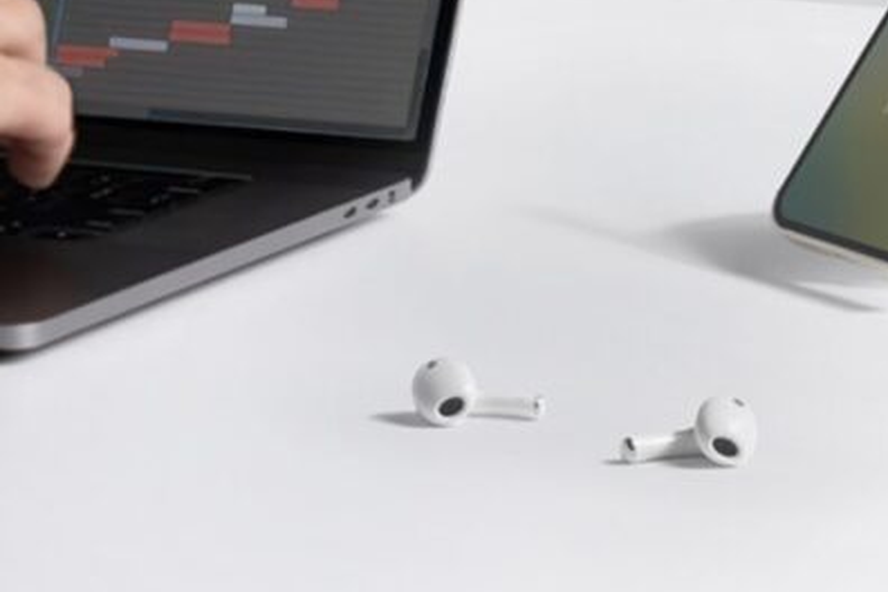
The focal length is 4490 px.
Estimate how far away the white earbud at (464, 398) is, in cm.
104.4
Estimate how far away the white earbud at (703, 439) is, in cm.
102.5
